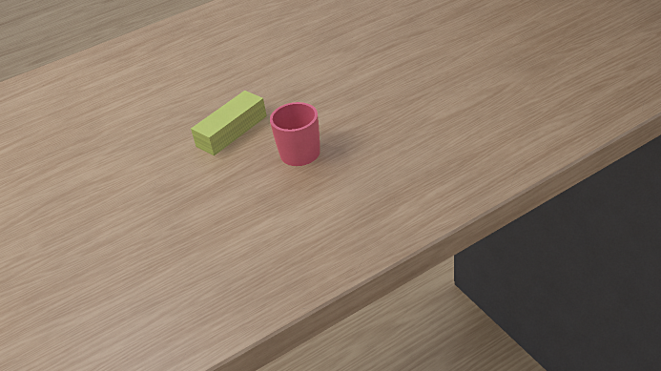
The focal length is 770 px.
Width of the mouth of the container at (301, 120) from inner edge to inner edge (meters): 0.039 meters
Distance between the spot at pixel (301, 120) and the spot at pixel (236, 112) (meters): 0.072 meters
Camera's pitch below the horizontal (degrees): 41 degrees
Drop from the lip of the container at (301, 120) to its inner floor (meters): 0.035 meters
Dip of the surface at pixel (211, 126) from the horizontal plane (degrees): 0 degrees
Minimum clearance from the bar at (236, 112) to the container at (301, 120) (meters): 0.048 meters
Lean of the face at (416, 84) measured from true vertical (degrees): 90 degrees
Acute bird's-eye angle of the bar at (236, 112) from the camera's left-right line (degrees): 50 degrees
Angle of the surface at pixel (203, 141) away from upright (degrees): 0 degrees
